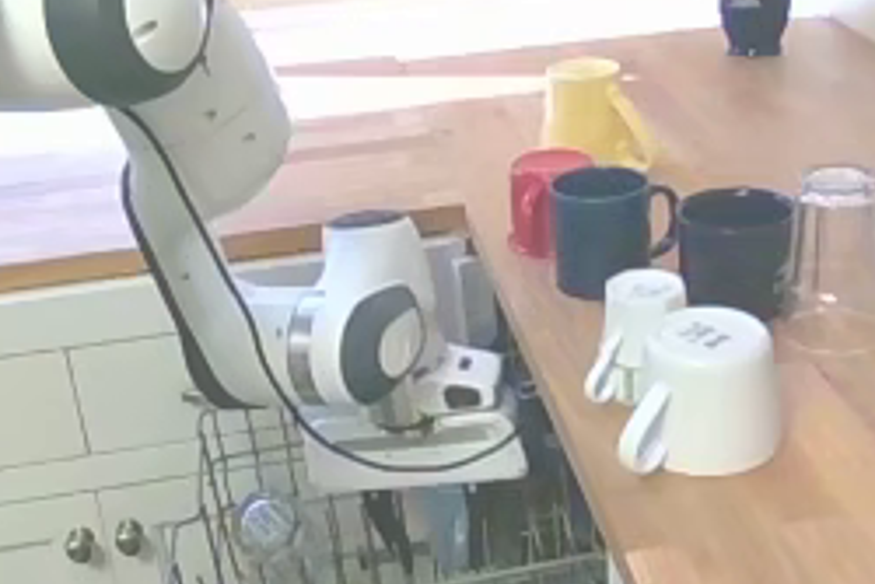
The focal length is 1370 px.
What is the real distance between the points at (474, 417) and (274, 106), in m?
0.378
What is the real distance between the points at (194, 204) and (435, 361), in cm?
30.5
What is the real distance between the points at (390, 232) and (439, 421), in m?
0.175
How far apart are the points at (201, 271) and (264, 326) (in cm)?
6.9
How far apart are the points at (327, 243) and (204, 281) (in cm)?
11.5
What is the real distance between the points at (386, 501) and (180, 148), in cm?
46.9
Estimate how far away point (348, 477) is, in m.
1.219
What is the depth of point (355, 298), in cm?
105.3
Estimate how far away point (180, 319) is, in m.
1.048
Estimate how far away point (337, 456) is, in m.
1.212
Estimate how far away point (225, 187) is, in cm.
90.6
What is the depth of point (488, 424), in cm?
117.6
